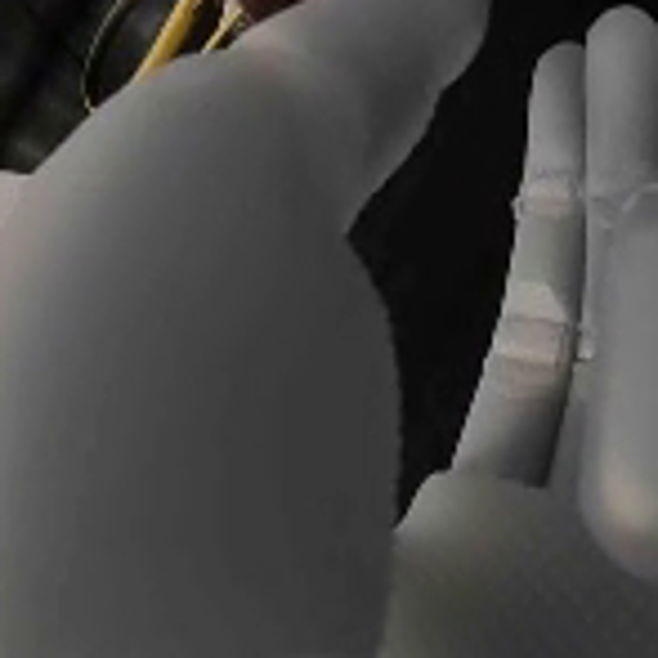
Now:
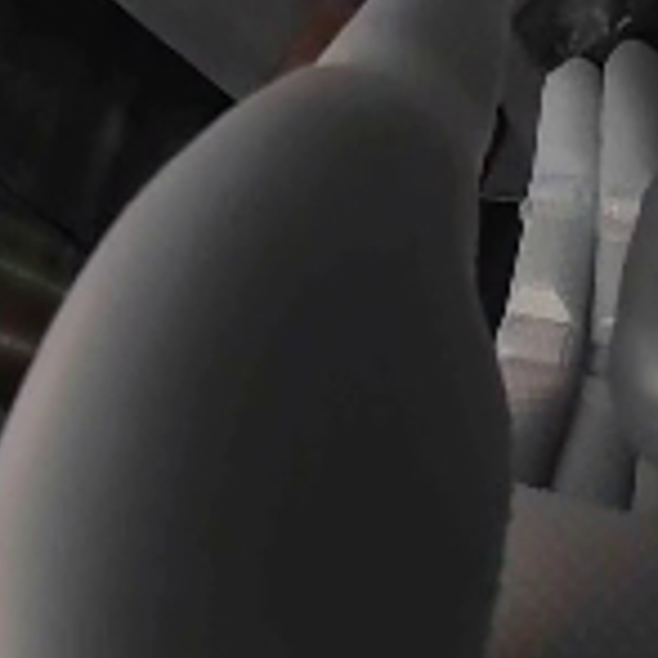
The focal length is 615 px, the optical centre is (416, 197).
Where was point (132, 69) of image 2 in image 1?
out of view
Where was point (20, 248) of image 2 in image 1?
out of view
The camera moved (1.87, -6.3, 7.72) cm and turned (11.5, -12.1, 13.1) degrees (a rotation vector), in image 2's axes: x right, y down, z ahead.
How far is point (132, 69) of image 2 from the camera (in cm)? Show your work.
In image 1: out of view, so can't triangulate
Depth ≈ 97.1 cm
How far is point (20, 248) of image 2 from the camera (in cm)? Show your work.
In image 1: out of view, so can't triangulate
Depth ≈ 98.0 cm
